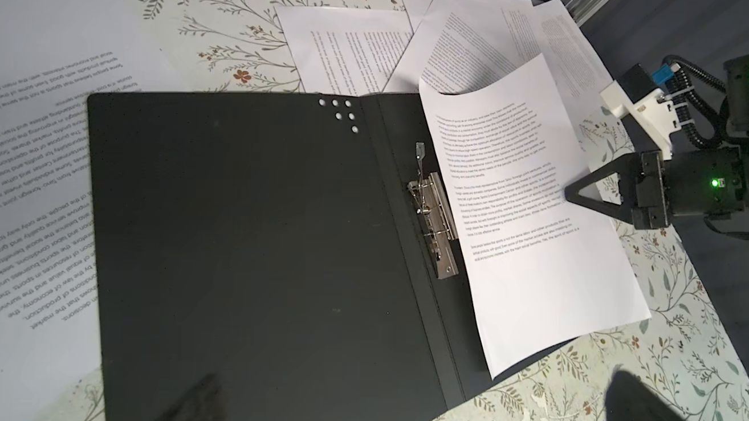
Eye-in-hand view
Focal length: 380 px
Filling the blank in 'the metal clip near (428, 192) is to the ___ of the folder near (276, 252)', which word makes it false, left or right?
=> left
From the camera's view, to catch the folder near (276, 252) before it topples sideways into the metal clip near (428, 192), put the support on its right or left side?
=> right
